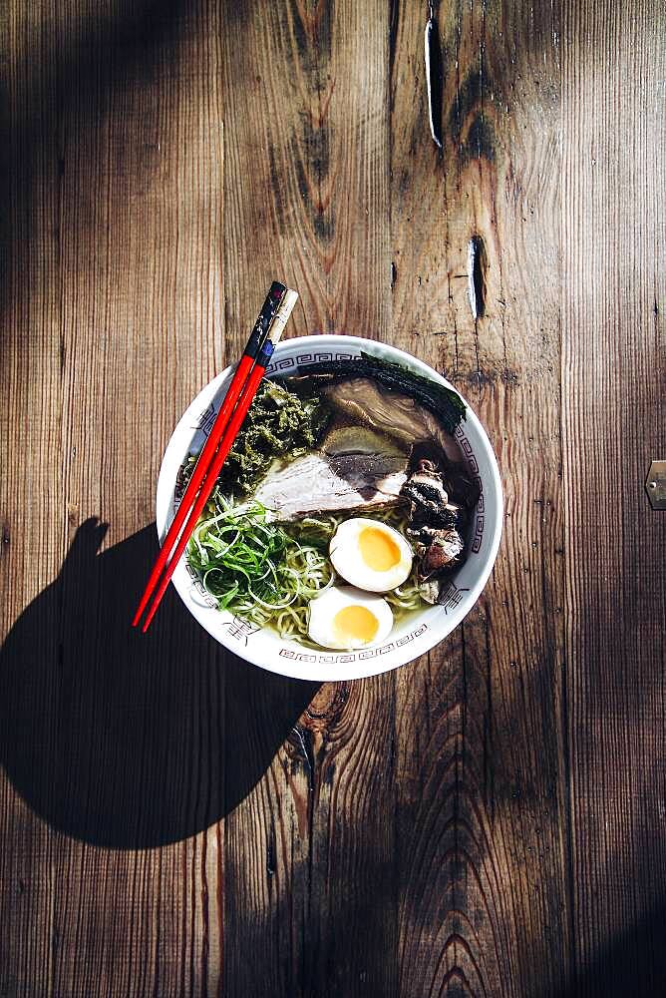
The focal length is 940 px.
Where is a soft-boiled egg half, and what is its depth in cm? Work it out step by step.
Location: (349, 618)
Opposite edges: (310, 618), (392, 618)
Span in pixels = 392 - 310 = 82 px
Actual span: about 5.2 cm
Distance from the camera = focal length * actual span / span in pixels = 940 * 5.2 / 82 = 59.6 cm
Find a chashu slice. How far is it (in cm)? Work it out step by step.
Location: (336, 482)
Opposite edges: (254, 496), (406, 468)
Span in pixels = sqrt((406 - 254)^2 + (496 - 468)^2) = 155 px
Actual span: about 10.1 cm
Distance from the camera = focal length * actual span / span in pixels = 940 * 10.1 / 155 = 61.3 cm
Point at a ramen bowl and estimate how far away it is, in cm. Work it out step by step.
Location: (405, 629)
Opposite edges: (192, 401), (447, 635)
Span in pixels = sqrt((447 - 192)^2 + (635 - 401)^2) = 346 px
Actual span: about 20.6 cm
Distance from the camera = focal length * actual span / span in pixels = 940 * 20.6 / 346 = 56.0 cm
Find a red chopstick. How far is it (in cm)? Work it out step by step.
Location: (215, 462)
Opposite edges: (135, 624), (290, 291)
Span in pixels = sqrt((290 - 135)^2 + (624 - 291)^2) = 367 px
Actual span: about 21.9 cm
Distance from the camera = focal length * actual span / span in pixels = 940 * 21.9 / 367 = 56.1 cm
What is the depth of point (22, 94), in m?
0.697
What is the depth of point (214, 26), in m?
0.684
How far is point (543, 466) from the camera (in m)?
0.674
